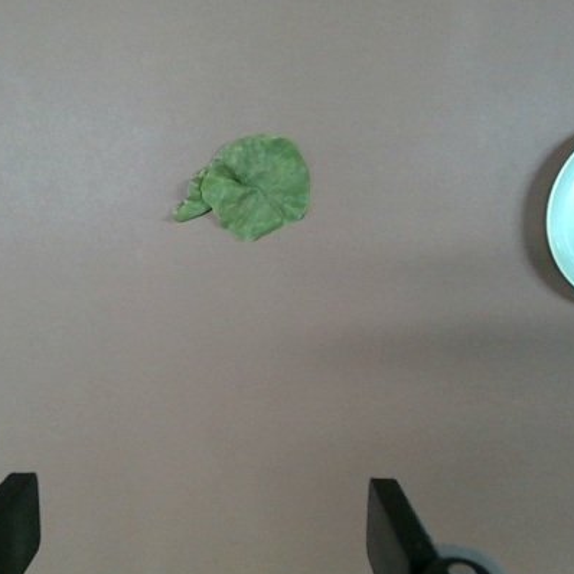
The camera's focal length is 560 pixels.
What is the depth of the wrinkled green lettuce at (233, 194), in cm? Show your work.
Real size ~ 14.8 cm
Endpoints: (177, 220), (305, 163)
Size in pixels = sqrt((305 - 177)**2 + (220 - 163)**2) = 140 px
Depth = focal length * real size / size in pixels = 560 * 14.8 / 140 = 59.2 cm
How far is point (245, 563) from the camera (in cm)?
66.9
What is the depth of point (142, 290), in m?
0.619
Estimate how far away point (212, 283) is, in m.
0.616
